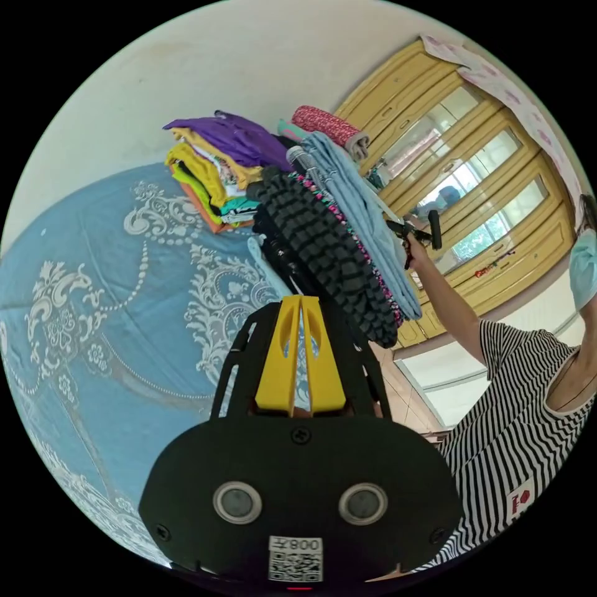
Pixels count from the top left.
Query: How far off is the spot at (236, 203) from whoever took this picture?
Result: 0.614 meters.
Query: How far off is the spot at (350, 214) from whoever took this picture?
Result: 0.423 meters.
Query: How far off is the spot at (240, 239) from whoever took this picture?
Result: 0.773 meters.
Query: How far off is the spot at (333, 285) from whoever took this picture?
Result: 0.534 meters.
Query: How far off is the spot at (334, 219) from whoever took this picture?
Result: 0.443 meters.
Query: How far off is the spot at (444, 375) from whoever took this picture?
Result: 2.080 meters.
